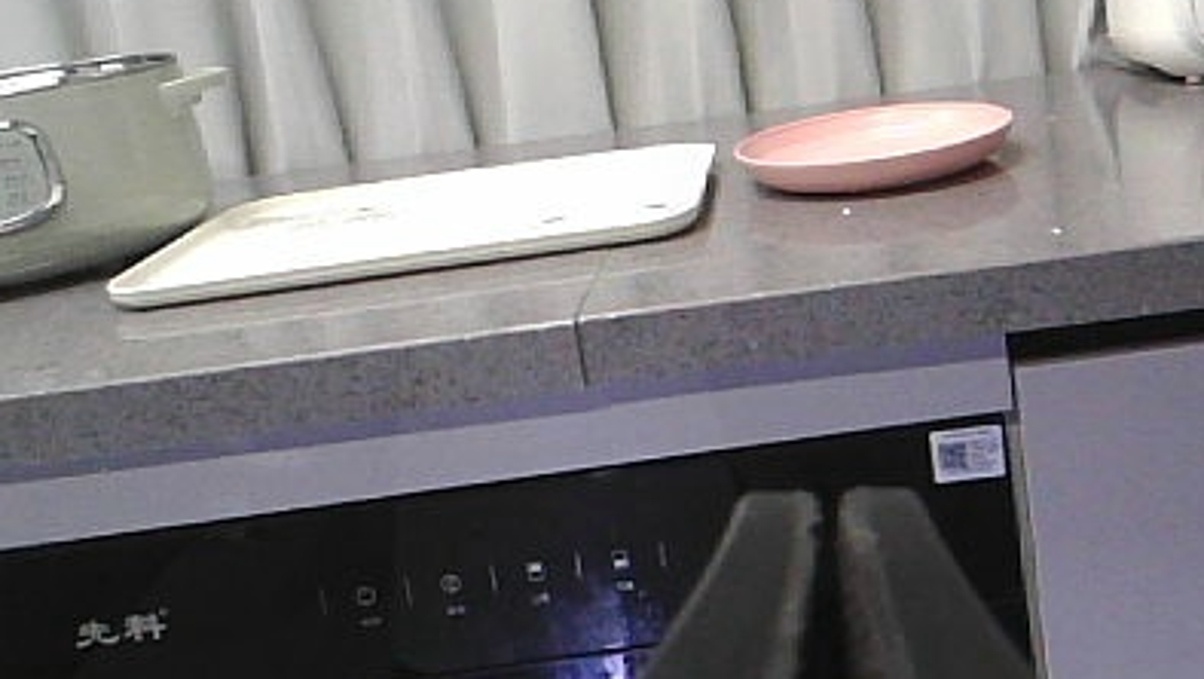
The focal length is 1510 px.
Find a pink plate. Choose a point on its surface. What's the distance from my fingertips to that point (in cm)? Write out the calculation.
Where the fingertips would meet: at (831, 605), depth ≈ 12.0 cm
Pink plate: at (820, 166), depth ≈ 98.5 cm
Forward = object depth − fingertip depth = 98.5 − 12.0 = 86.5 cm
Right of the fingertips ≈ -0.6 cm
Down from the fingertips ≈ -7.0 cm
Distance = √(forward² + right² + down²) = √(86.5² + (-0.6)² + (-7.0)²) = 86.8 cm
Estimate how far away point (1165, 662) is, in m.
0.871
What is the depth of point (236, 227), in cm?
114.0
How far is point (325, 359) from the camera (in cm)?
80.6
